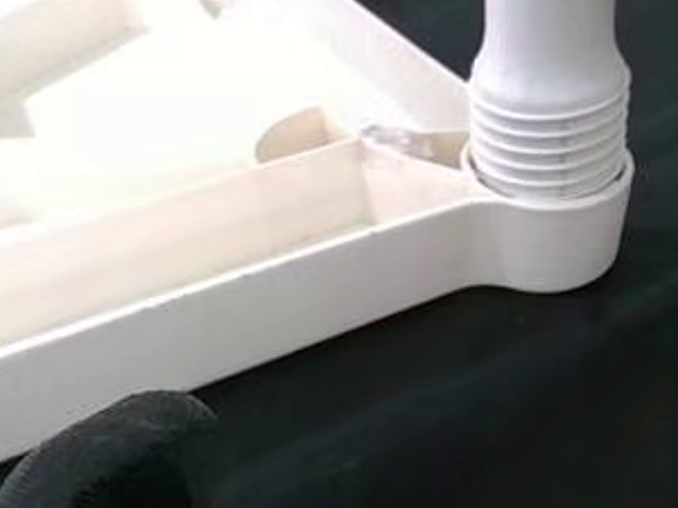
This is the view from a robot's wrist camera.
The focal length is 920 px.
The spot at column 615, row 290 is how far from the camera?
approx. 32.0 centimeters

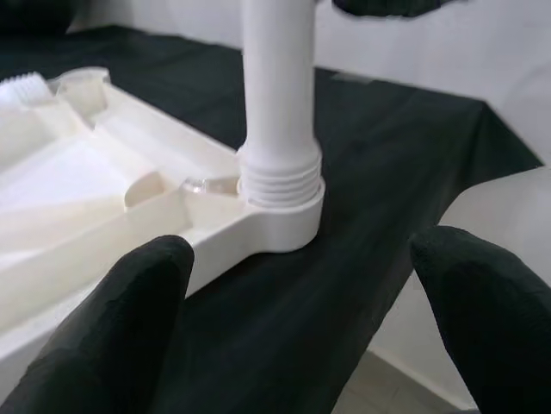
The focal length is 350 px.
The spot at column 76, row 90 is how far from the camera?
approx. 38.5 centimeters

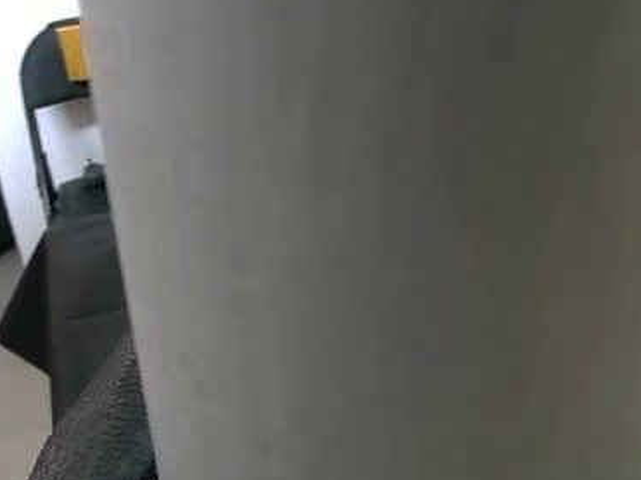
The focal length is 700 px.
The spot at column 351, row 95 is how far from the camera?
approx. 4.6 centimeters

